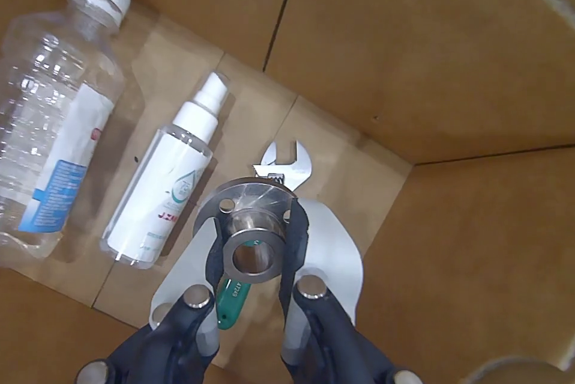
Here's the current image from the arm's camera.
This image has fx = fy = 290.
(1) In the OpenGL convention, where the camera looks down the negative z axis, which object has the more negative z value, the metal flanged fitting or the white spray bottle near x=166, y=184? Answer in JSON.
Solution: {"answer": "the white spray bottle"}
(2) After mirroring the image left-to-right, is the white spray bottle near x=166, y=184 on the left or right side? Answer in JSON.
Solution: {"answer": "right"}
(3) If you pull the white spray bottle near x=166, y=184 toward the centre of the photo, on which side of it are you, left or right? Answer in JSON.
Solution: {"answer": "right"}
